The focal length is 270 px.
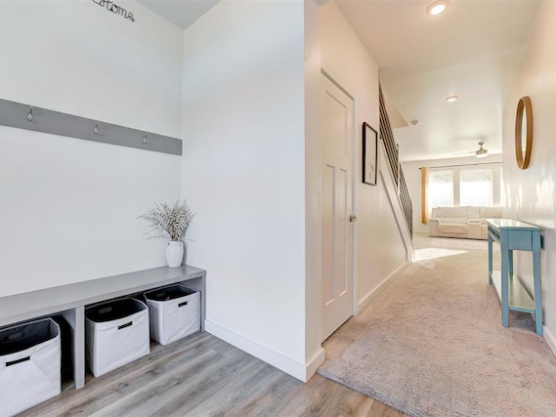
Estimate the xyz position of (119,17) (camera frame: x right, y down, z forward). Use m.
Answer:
(-1.23, -1.48, 2.02)

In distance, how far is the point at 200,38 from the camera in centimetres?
226

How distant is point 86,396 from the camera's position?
137 centimetres

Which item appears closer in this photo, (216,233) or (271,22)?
(271,22)

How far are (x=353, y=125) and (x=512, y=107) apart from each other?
255 centimetres

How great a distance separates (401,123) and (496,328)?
13.3ft

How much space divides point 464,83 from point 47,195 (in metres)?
4.71

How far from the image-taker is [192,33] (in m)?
2.35

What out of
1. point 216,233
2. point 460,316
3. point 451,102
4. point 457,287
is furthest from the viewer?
point 451,102

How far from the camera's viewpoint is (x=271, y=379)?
1.54 meters

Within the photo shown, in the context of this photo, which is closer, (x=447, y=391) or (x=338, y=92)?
(x=447, y=391)

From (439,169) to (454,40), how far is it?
24.7ft

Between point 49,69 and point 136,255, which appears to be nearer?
point 49,69

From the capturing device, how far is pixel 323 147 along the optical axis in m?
1.96

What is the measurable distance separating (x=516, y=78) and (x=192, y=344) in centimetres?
443

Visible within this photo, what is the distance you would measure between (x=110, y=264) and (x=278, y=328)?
132cm

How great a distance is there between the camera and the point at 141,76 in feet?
7.04

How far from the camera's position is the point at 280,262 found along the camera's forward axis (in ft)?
5.42

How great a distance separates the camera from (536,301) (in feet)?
6.97

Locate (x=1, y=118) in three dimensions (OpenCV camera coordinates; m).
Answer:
(-1.60, -0.52, 1.48)

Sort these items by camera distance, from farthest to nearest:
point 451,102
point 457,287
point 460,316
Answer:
point 451,102
point 457,287
point 460,316

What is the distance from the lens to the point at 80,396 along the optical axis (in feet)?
4.50

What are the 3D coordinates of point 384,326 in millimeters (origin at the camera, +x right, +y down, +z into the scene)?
(870, 972, 2217)
